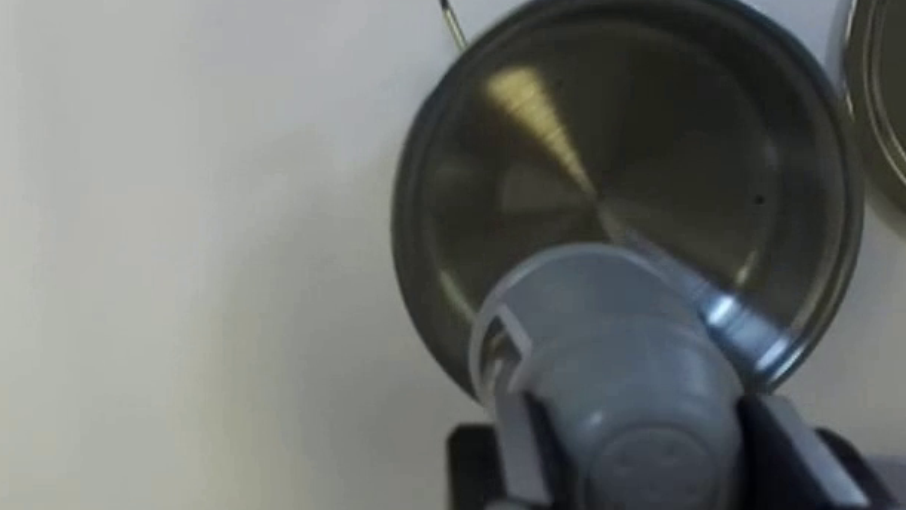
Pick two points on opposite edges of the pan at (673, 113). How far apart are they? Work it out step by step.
True size ~ 9.6 cm
Edges: (402, 152), (851, 150)
Size in pixels = sqrt((851 - 402)**2 + (152 - 150)**2) = 449 px
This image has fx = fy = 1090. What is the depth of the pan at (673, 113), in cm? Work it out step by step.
Distance from the camera = focal length * true size / size in pixels = 1090 * 9.6 / 449 = 23.3 cm
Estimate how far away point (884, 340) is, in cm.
27.4
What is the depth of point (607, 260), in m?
0.19
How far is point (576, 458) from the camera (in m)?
0.16
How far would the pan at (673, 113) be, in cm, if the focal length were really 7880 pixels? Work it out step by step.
Distance from the camera = focal length * true size / size in pixels = 7880 * 9.6 / 449 = 168.5 cm
